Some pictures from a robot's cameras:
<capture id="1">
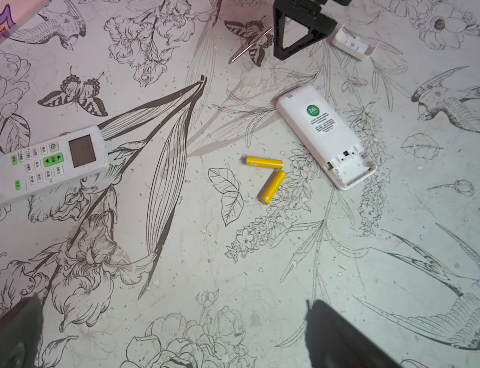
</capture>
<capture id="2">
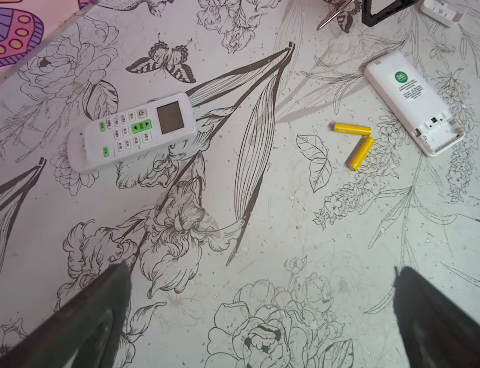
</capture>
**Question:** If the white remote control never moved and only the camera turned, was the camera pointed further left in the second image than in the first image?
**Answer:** Yes

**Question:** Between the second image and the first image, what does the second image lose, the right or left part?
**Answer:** Right

